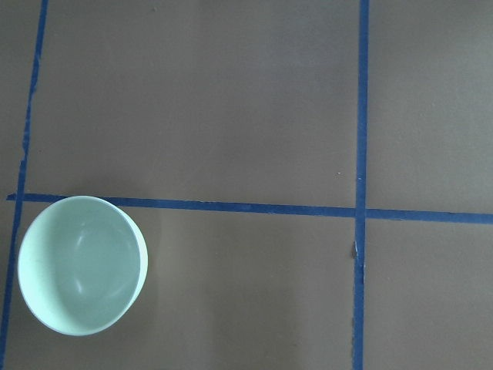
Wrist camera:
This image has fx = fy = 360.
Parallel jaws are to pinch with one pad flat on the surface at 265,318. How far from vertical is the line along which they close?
0°
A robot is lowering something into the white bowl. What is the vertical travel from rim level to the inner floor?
4.6 cm
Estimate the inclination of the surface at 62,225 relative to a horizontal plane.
62°
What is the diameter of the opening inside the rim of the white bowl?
12.9 cm
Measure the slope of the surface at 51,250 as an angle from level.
60°
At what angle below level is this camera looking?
79°
